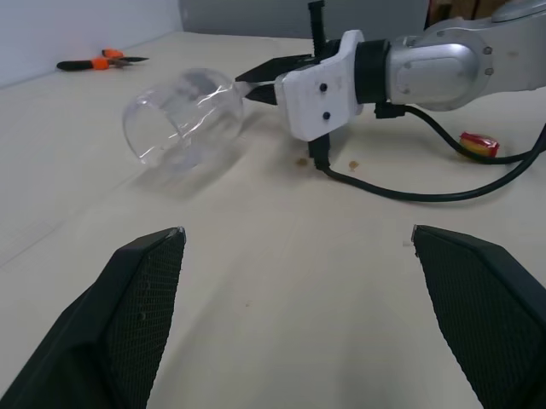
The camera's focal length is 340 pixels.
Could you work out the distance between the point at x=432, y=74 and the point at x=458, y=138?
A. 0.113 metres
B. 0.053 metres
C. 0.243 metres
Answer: A.
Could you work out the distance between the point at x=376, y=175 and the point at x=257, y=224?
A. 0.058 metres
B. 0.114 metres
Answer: B.
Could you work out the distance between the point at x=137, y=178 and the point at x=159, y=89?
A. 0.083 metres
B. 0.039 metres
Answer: A.
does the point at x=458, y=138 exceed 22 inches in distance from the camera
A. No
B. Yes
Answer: A.
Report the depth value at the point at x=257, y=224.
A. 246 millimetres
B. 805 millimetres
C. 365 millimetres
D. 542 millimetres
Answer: A.
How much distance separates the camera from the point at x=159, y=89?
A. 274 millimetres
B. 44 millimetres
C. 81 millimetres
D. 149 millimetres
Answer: A.
